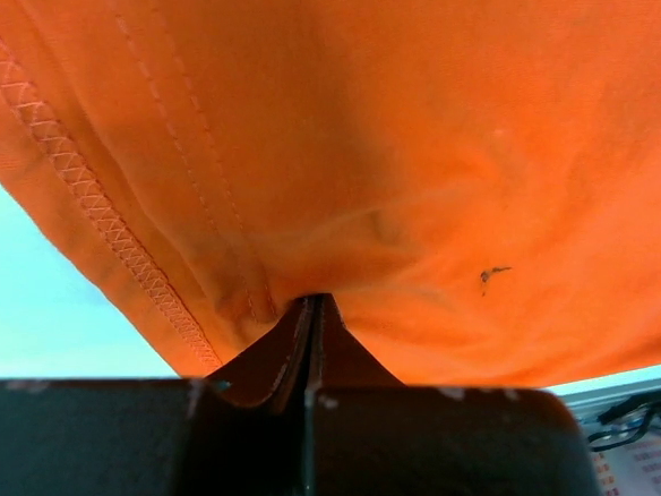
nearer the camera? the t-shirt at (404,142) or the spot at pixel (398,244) t-shirt at (404,142)
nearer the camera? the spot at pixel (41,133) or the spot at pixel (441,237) spot at pixel (41,133)
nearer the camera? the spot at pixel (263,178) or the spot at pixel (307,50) spot at pixel (307,50)
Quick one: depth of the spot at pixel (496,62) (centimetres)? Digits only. 9.2
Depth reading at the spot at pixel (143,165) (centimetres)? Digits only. 9.7
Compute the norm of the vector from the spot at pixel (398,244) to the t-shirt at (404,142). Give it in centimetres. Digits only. 3.4
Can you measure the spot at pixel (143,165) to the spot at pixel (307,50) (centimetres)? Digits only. 4.3
